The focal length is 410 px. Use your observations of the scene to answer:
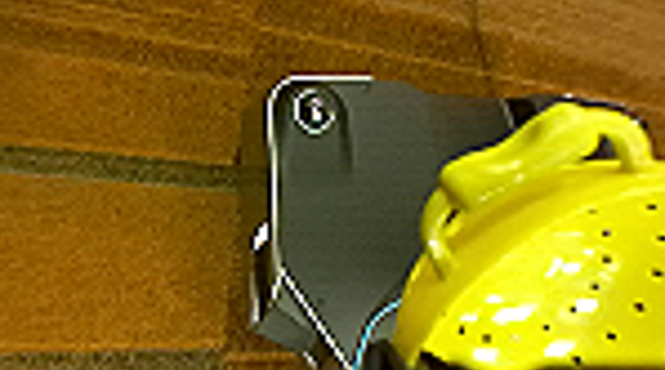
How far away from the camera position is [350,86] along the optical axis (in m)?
0.56

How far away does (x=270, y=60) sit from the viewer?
0.83 m

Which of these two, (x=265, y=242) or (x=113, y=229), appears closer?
(x=265, y=242)

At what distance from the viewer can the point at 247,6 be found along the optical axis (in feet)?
2.75

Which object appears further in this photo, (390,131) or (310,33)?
(310,33)

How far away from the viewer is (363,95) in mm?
558

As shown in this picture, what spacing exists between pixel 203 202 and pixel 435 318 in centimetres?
66.0

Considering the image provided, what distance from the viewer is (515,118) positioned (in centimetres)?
67.1

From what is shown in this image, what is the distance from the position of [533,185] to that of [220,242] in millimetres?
661

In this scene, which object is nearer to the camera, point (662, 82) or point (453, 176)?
point (453, 176)

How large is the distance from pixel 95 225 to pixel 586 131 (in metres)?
0.74

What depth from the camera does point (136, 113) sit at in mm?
734

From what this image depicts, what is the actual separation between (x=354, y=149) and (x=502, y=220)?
392mm

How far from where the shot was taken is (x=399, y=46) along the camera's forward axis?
3.093 ft

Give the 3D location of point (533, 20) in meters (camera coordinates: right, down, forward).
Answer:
(0.534, -0.440, 1.090)

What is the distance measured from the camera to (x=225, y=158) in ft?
2.52

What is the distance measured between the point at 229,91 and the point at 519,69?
2.408 feet

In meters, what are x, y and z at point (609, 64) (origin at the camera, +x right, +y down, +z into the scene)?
(0.771, -0.337, 1.149)

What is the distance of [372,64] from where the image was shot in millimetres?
911

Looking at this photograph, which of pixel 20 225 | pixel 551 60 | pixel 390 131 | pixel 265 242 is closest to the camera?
pixel 265 242

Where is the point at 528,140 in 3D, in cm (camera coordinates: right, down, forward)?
(6.9, -1.6, 14.4)

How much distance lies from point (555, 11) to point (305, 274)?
1090 millimetres

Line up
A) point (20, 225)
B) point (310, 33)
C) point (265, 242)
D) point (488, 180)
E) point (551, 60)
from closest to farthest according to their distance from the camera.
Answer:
point (488, 180) → point (265, 242) → point (20, 225) → point (310, 33) → point (551, 60)
